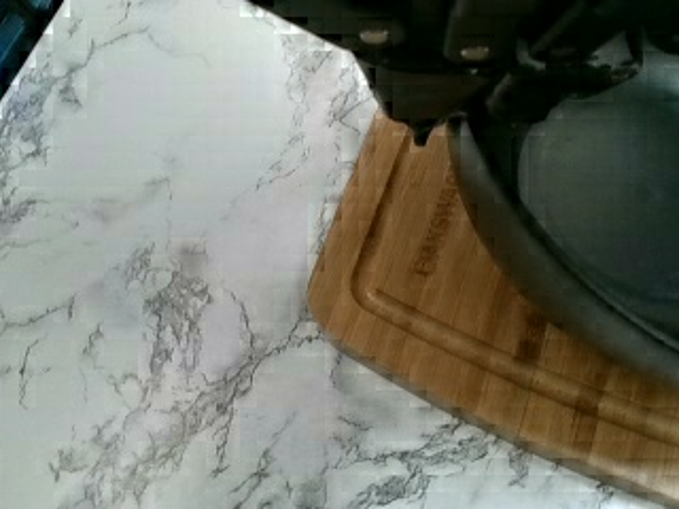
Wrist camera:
Input: Could you estimate how far the spot at (370, 365) is from the camera?
Output: 250 millimeters
Input: how far away is the spot at (266, 168) from the camera in this shot
Output: 294 millimeters
Input: How far is the spot at (610, 440) from where the picture was taken?
Output: 210 millimeters
